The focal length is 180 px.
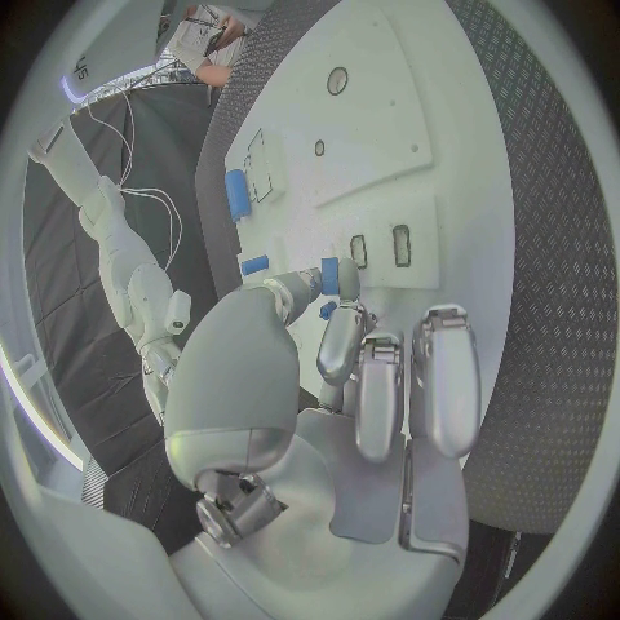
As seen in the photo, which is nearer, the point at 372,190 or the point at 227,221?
the point at 372,190

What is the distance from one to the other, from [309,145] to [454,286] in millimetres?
157

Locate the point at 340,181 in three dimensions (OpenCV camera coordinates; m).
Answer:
(0.023, -0.087, 0.128)

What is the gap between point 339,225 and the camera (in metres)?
0.14

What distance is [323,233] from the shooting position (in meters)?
0.16

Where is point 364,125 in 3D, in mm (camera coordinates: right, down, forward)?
(38, -110, 97)

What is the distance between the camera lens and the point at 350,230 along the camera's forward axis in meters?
0.14

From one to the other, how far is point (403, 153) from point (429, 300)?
0.08 meters

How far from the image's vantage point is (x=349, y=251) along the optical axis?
14.5cm

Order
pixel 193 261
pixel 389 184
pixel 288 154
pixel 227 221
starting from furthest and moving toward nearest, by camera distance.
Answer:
pixel 193 261
pixel 227 221
pixel 288 154
pixel 389 184

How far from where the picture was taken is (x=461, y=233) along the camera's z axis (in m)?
0.08

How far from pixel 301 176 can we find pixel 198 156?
111.8 centimetres

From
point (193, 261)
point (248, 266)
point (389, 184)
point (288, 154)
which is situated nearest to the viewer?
point (389, 184)

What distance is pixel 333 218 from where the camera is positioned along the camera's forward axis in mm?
151

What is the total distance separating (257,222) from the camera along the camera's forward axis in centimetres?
25.0

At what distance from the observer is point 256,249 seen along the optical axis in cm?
25.8

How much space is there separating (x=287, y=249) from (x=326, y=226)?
0.240ft

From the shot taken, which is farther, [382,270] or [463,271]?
[382,270]

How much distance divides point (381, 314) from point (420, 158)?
0.334ft

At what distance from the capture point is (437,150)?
7.5cm

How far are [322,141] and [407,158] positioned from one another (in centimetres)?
7.8

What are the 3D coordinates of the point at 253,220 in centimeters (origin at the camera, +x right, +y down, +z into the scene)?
(-9.5, -12.0, 25.9)

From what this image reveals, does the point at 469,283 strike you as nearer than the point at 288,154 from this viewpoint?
Yes
